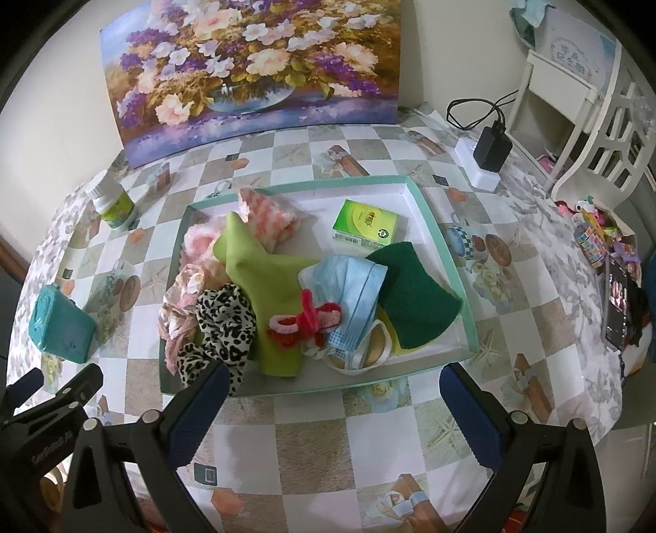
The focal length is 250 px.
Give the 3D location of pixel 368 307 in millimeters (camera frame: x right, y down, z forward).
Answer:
(28, 15, 194)

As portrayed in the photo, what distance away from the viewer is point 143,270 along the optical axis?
0.265 meters

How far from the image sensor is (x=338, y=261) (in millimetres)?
216

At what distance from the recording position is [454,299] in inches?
8.35

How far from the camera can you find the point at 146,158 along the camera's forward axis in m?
0.379

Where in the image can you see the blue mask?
(357, 295)

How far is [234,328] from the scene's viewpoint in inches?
6.86

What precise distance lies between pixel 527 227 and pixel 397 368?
31.2cm

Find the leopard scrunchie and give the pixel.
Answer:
(222, 324)

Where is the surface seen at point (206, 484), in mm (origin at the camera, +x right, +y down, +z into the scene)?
(-114, 177, 154)

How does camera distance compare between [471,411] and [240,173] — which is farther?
[240,173]

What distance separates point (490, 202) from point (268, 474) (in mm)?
444

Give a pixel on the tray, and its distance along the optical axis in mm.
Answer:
(451, 263), 234 mm

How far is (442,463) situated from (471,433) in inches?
5.68

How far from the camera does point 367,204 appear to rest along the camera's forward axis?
0.269m

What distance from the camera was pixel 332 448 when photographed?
0.180 m

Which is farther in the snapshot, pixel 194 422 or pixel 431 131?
pixel 431 131

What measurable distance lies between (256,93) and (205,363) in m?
0.448

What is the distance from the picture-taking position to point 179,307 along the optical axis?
19.6 cm

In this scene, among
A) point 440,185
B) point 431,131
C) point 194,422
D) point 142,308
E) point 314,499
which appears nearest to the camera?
point 194,422
